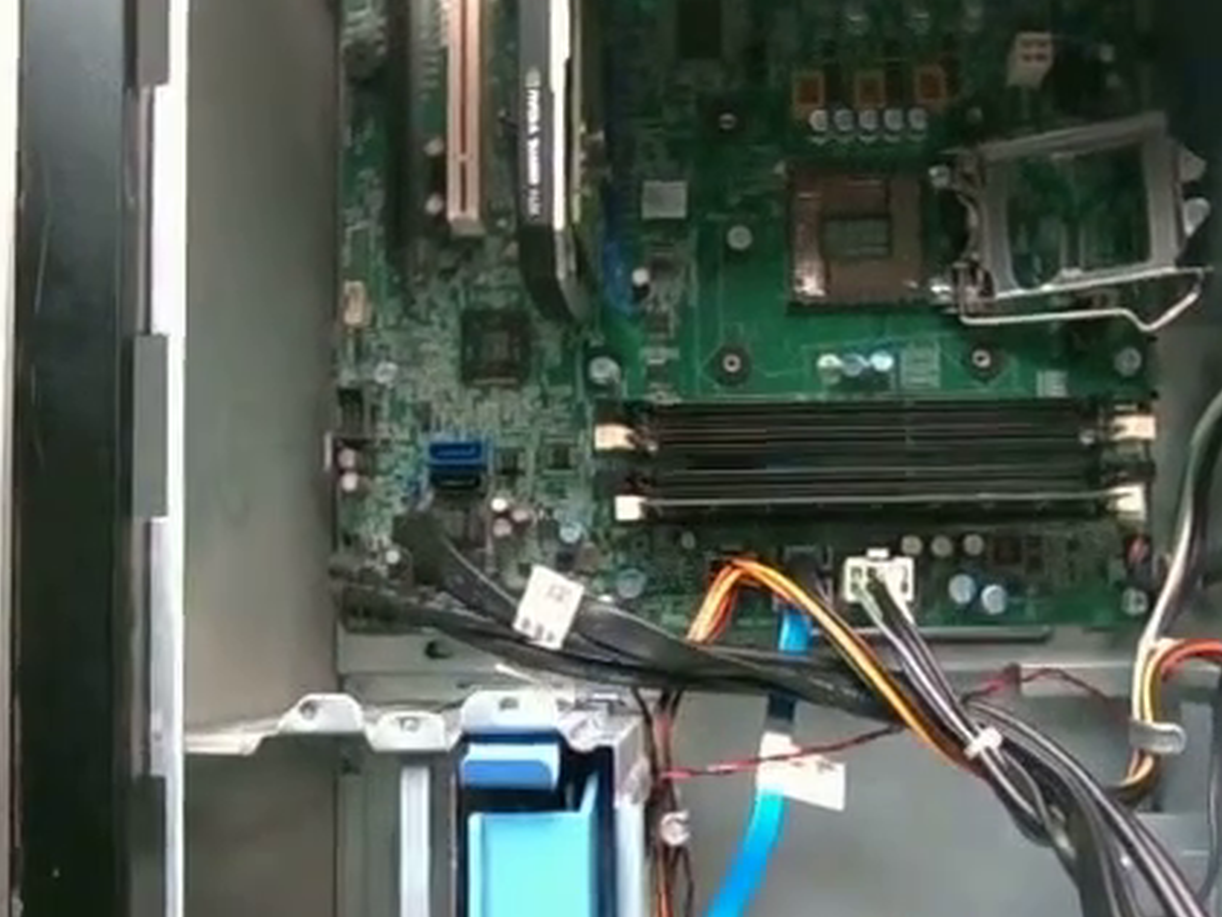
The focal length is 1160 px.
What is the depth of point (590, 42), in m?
0.303
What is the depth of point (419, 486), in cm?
34.4
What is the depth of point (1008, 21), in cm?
34.5
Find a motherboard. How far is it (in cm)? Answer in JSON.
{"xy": [767, 204], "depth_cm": 34.8}
